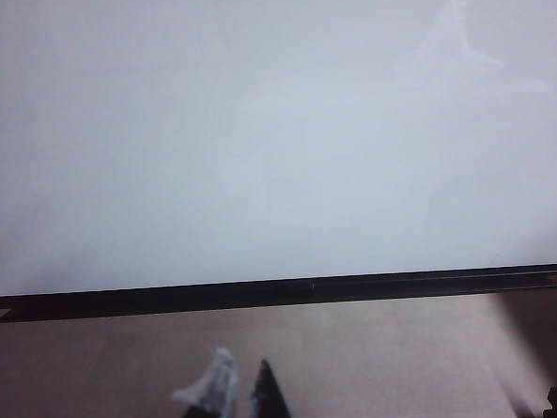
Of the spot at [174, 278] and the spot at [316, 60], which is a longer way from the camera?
The spot at [174, 278]
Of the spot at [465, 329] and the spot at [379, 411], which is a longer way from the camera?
The spot at [465, 329]
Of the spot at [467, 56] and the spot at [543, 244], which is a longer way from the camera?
The spot at [543, 244]
